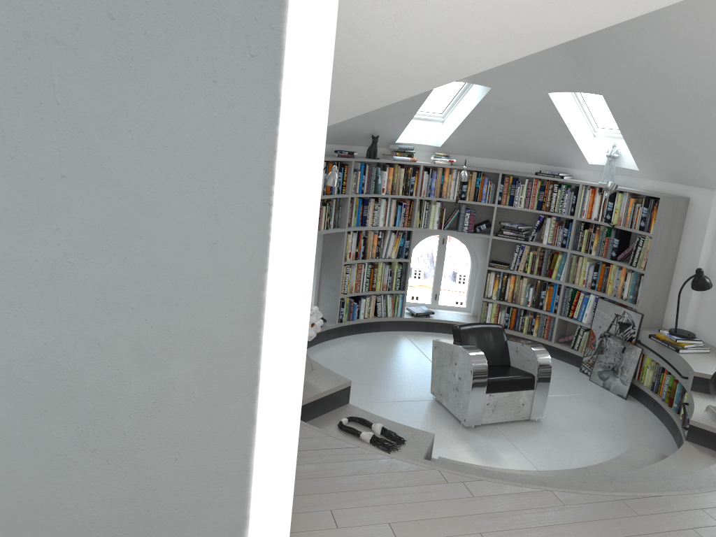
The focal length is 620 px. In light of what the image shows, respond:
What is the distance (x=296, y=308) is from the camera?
2177 millimetres

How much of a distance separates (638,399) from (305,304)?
5227 mm

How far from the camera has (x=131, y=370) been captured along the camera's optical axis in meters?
2.06

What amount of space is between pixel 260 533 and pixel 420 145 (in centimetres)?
562

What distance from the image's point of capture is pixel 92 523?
84.5 inches

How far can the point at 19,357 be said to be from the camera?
195cm

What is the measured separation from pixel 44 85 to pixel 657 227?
5.81 meters

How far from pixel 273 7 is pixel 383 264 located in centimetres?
551

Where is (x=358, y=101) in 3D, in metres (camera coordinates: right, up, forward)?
(0.00, 0.90, 3.75)

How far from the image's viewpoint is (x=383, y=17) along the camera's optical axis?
112 inches

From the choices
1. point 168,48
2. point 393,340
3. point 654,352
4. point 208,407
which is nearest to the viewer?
point 168,48

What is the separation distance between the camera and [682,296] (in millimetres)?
6204

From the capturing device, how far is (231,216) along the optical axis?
2.04 metres

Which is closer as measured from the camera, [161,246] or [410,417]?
[161,246]

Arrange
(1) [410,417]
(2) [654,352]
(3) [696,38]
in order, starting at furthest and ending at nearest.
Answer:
1. (2) [654,352]
2. (1) [410,417]
3. (3) [696,38]

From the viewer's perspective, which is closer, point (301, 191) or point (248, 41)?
point (248, 41)

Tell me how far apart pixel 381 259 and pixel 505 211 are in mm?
1656

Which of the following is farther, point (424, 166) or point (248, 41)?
point (424, 166)

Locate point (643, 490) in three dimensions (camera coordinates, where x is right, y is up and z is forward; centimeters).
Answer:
(169, -142, 366)

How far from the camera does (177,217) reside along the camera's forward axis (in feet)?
6.53

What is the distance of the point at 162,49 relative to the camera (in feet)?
6.12

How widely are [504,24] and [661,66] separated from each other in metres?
2.39

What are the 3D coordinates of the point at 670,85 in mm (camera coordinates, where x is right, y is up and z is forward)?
(2429, 1275, 4812)
